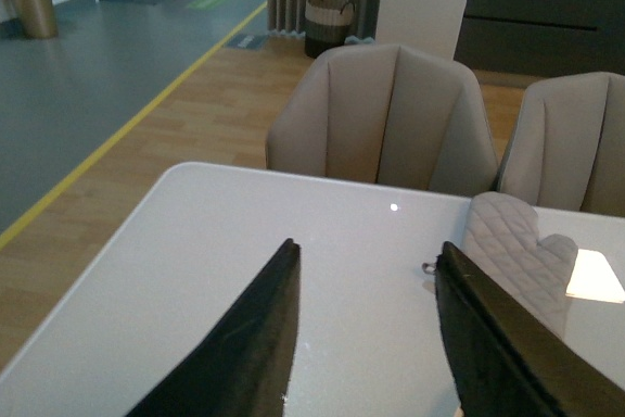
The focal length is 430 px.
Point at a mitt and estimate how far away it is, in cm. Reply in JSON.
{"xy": [518, 248], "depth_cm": 59.9}
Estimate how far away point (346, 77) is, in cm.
84.6
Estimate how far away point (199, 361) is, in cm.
6.3
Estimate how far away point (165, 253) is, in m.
0.600
